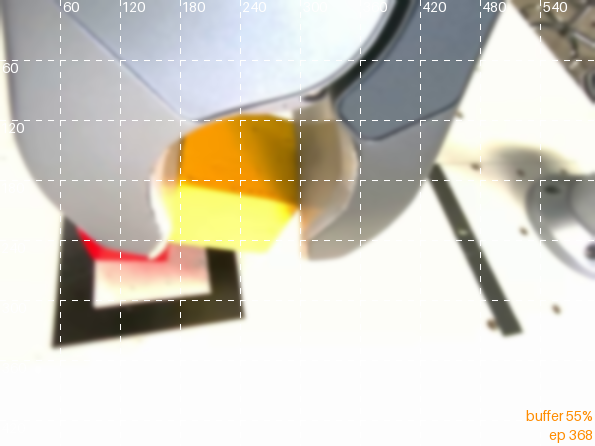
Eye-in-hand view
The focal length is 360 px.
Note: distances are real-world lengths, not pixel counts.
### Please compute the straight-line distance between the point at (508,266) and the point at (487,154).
About 120 mm.

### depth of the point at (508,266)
About 282 mm.

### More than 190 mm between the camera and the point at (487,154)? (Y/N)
Y.

